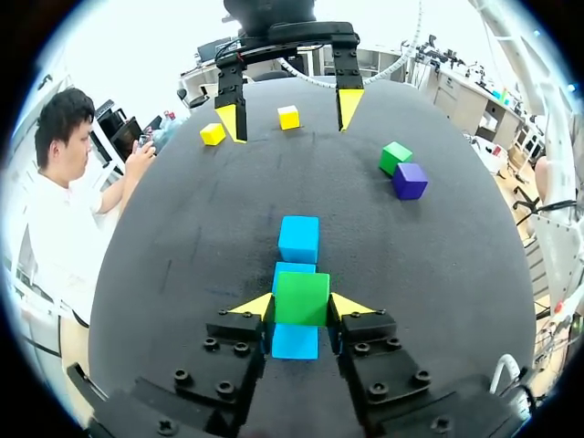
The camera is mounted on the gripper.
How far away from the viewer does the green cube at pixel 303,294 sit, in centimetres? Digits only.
10

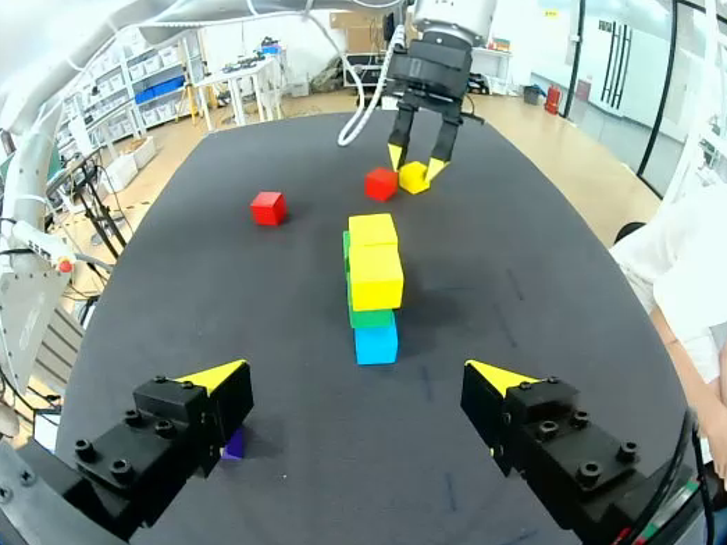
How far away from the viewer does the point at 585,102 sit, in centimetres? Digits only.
283

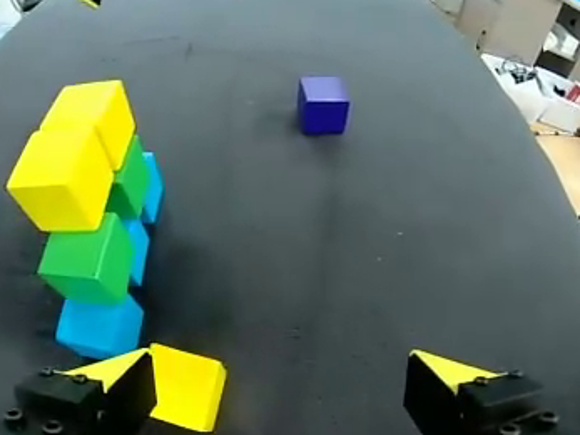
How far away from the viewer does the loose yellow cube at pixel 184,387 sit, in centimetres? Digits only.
12

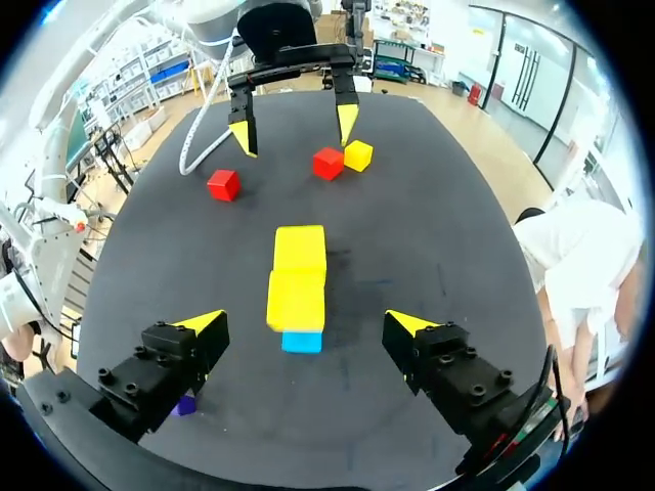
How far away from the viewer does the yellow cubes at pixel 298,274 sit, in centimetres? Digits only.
12

